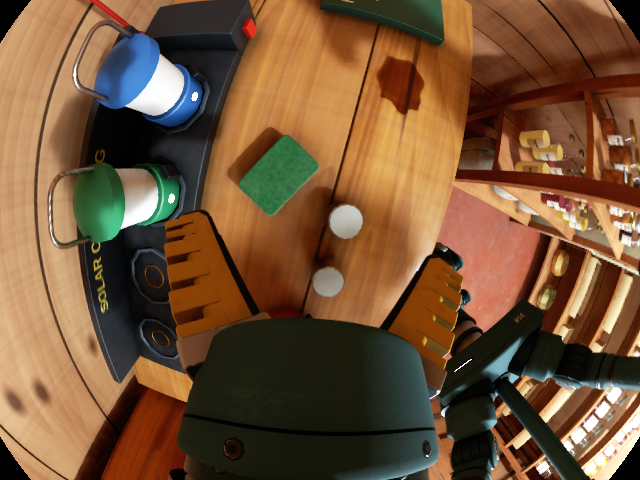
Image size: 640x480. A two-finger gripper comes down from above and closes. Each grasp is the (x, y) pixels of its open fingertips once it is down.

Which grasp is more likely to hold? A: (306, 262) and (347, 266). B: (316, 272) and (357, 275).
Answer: A

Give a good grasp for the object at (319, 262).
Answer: [[304, 279], [347, 267]]

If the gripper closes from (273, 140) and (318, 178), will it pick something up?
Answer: Yes

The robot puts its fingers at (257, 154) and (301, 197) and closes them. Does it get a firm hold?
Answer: Yes

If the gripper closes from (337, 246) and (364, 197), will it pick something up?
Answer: Yes

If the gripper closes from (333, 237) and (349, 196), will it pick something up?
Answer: Yes

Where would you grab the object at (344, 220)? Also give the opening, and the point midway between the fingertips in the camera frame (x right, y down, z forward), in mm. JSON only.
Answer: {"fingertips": [[326, 235], [357, 199]], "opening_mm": 68, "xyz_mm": [31, -32, 323]}

